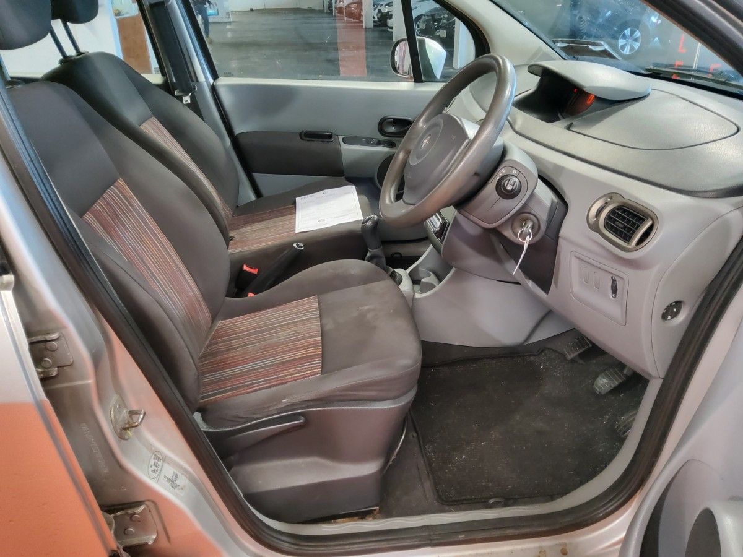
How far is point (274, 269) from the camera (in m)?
1.48
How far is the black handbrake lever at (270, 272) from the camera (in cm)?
154.3
